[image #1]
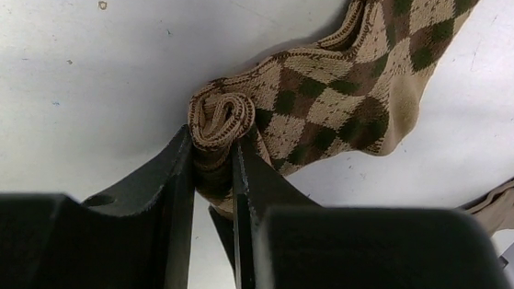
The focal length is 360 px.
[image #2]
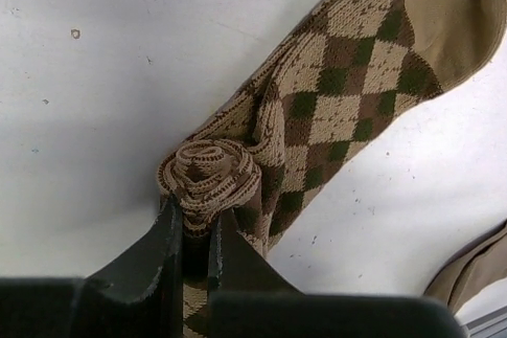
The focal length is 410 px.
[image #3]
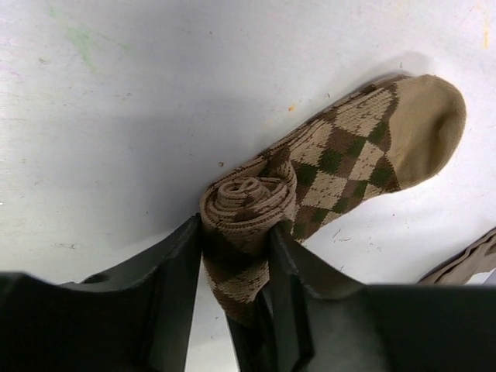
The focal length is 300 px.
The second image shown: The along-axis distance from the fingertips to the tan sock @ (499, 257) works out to 0.087 meters.
